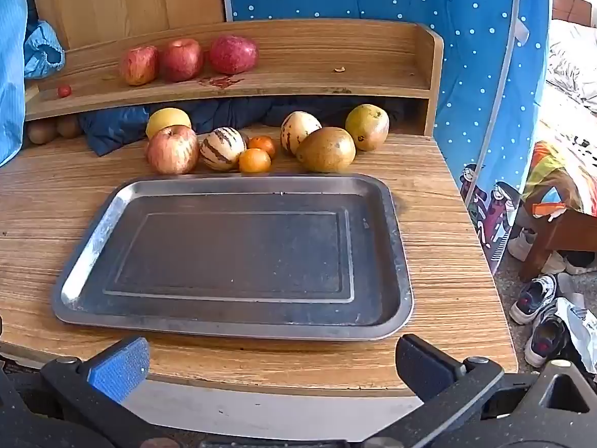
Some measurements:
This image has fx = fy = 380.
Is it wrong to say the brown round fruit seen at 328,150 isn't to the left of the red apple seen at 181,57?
No.

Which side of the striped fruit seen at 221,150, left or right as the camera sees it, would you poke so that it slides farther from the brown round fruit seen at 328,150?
Right.

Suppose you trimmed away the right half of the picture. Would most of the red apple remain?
Yes.

